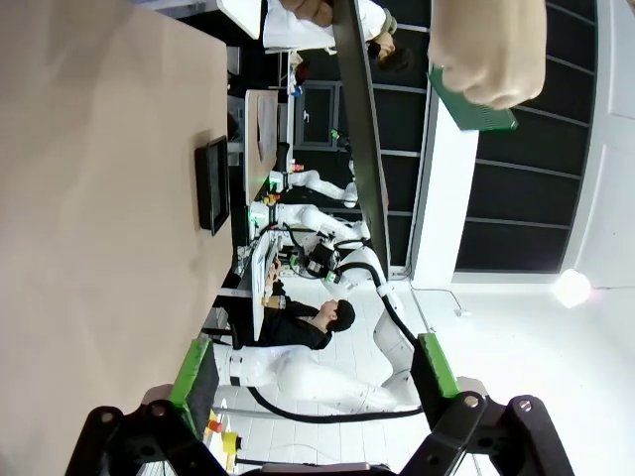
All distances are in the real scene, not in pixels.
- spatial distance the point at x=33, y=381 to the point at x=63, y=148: 0.21 m
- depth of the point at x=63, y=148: 0.26 m
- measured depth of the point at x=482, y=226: 4.95 m
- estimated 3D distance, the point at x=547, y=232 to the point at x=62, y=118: 6.14 m
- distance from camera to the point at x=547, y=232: 4.96 m
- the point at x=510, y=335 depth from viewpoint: 3.99 m
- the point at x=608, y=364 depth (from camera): 3.24 m
